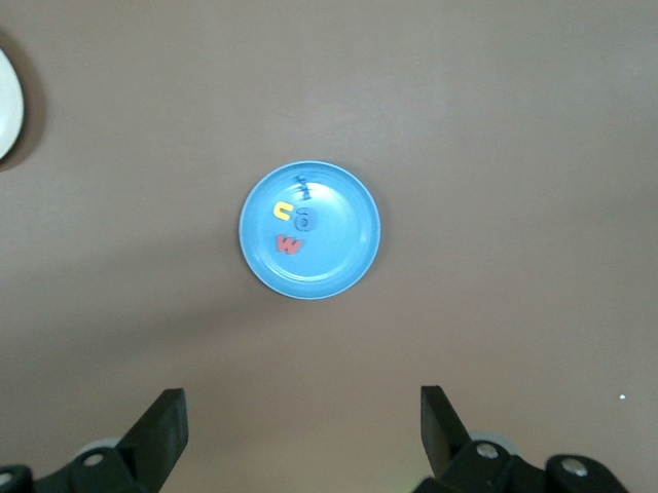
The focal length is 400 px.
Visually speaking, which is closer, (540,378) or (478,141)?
(478,141)

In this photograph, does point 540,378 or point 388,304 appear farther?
point 540,378

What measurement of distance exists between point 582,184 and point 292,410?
57.3 centimetres

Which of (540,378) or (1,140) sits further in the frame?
(540,378)

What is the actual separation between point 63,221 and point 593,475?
2.115 ft

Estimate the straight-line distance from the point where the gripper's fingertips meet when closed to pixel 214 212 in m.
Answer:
0.449

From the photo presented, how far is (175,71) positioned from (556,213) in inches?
23.31

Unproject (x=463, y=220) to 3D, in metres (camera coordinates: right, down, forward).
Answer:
(0.198, -0.042, 0.599)

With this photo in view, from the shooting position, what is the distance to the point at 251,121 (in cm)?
55.1

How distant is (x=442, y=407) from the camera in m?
0.128

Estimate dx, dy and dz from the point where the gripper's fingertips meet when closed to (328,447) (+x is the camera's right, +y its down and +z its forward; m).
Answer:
(0.006, 0.268, 0.488)

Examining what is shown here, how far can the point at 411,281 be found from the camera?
0.611 metres

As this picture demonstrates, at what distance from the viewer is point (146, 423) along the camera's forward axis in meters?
0.122

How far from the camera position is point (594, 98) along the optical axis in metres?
0.581

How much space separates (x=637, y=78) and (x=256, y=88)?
1.824 ft

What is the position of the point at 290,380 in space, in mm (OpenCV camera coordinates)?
(-65, 209, 625)

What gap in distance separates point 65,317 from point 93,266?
0.296 ft

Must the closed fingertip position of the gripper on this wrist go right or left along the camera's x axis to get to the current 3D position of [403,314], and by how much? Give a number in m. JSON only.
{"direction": "right", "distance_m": 0.123}

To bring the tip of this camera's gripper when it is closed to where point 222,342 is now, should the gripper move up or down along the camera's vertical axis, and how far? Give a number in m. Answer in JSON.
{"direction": "down", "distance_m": 0.084}

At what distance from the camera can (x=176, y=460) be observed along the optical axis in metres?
0.137

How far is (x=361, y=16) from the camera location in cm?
53.6

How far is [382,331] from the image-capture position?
622 mm

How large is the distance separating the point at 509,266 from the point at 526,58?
30.6cm

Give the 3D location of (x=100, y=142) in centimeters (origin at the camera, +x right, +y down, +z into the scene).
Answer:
(-31.7, -14.5, 54.0)

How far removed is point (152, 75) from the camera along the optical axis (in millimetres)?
530
